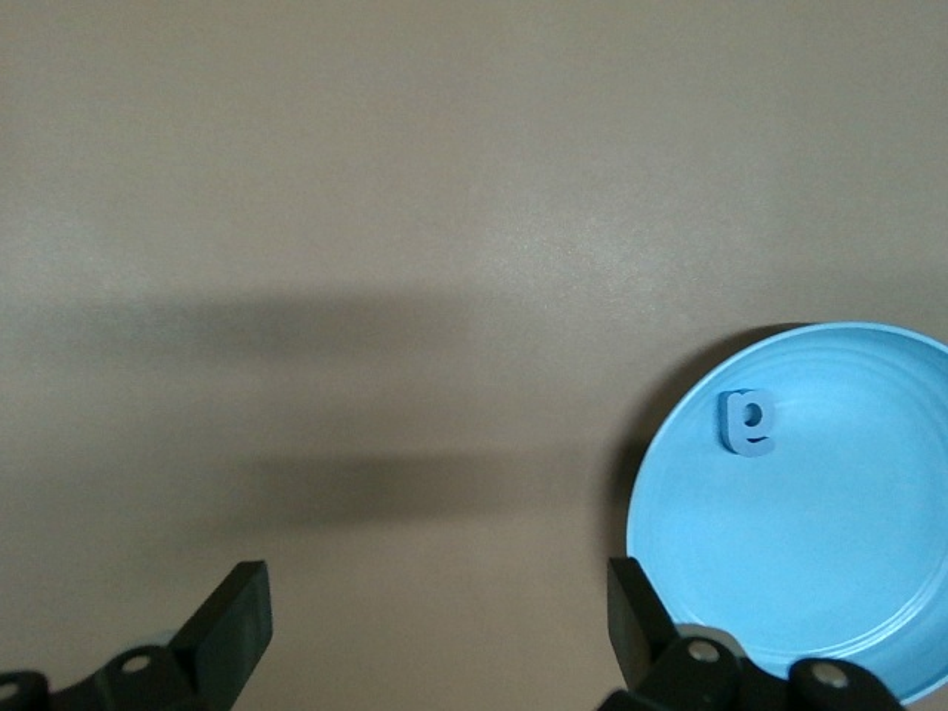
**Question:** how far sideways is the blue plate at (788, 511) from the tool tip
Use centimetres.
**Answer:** 16.9 right

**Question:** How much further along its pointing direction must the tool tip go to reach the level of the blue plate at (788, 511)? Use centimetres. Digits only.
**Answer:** 11.8

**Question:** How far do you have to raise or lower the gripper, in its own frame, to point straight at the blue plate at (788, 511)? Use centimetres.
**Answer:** 3.2 down

